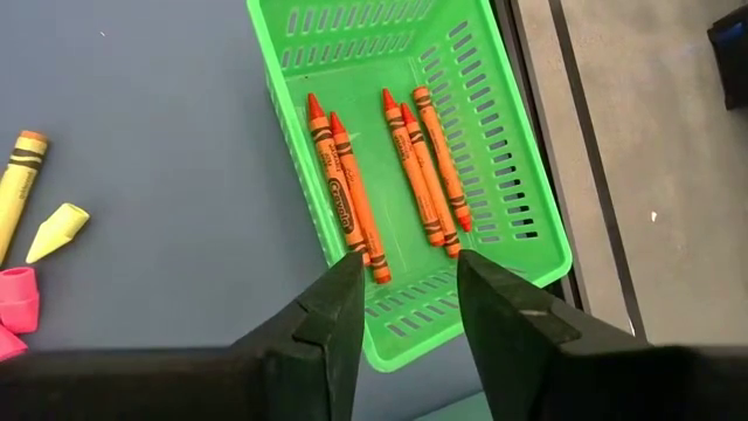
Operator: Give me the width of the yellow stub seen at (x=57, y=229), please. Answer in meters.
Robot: 0.01 m
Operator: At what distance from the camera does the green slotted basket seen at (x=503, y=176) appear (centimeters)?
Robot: 20 cm
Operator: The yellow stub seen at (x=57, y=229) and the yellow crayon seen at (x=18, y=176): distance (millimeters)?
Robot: 25 mm
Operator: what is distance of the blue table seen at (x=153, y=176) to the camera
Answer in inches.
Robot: 7 in
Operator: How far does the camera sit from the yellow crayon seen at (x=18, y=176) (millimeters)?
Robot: 144 mm
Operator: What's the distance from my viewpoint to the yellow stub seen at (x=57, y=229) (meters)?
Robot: 0.15 m
